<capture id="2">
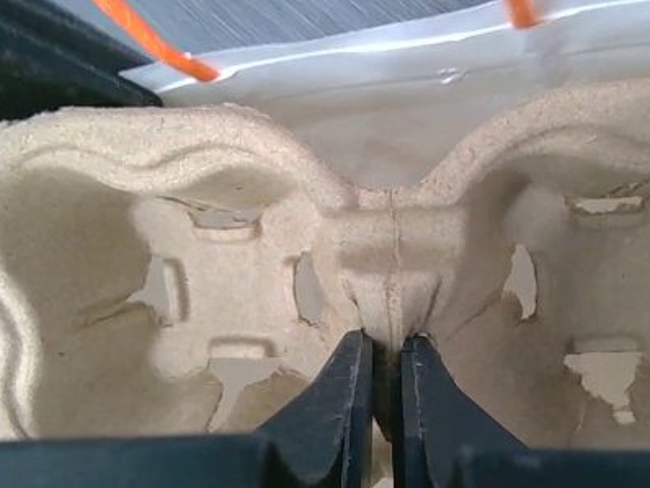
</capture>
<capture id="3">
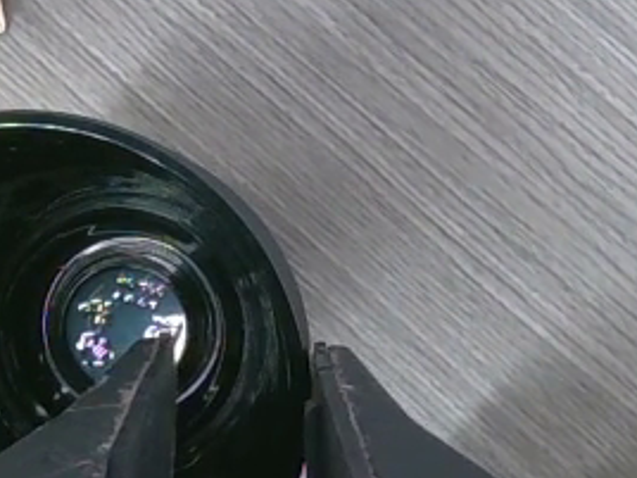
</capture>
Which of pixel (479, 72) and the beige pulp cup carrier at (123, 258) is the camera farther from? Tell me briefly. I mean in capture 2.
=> Farther: the beige pulp cup carrier at (123, 258)
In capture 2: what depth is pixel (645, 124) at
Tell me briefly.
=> I'd say 12.1 cm.
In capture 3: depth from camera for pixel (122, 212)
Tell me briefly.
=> 19.9 cm or so.
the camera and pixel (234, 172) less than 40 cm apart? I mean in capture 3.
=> yes
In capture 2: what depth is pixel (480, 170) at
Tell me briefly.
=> About 12.8 cm from the camera.
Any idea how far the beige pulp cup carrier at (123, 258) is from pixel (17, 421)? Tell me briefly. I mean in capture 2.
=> That's roughly 4.9 cm.
